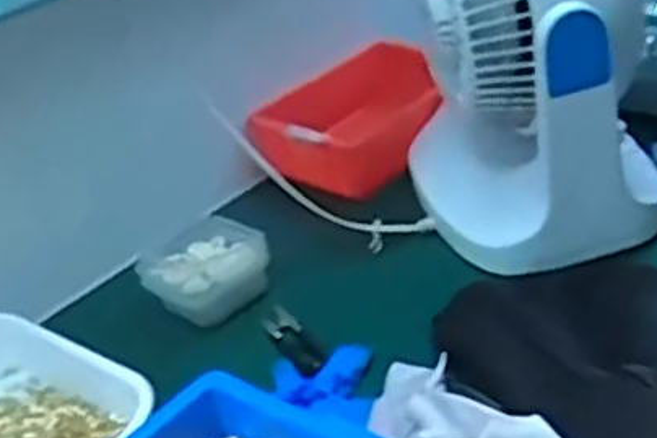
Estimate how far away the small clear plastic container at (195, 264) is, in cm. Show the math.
Edge pixels: (161, 302), (264, 234)
True size ≈ 9.7 cm
Size in pixels = √((264 - 161)² + (302 - 234)²) = 123 px
Focal length ≈ 940 px
Depth = focal length × true size / size in pixels = 940 × 9.7 / 123 = 74.1 cm
